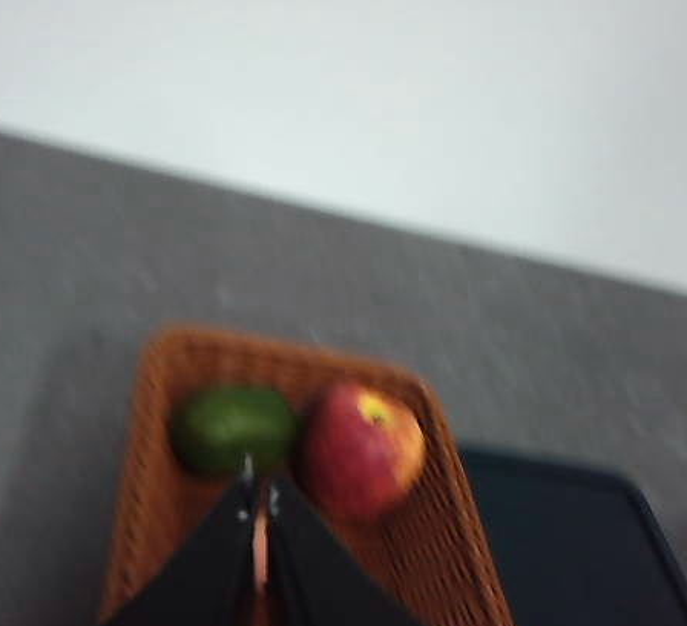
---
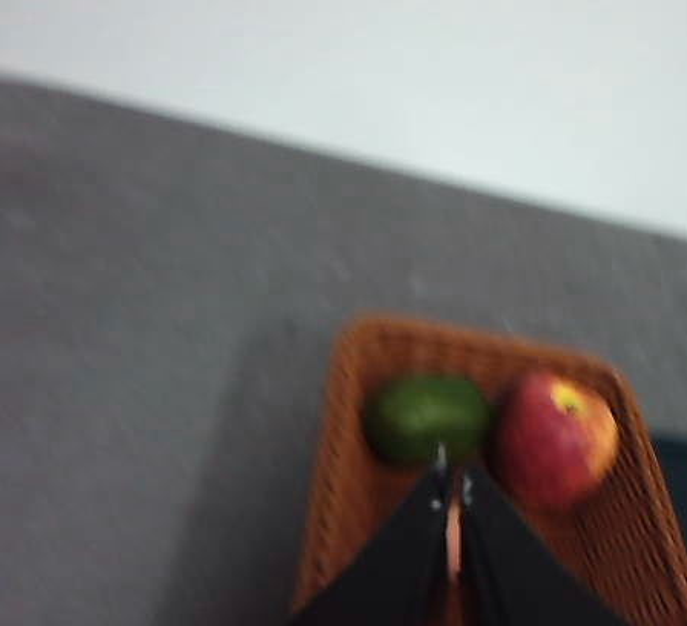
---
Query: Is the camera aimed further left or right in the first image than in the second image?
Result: Right
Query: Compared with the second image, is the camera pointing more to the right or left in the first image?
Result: Right
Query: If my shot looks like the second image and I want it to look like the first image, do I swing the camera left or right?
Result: Right
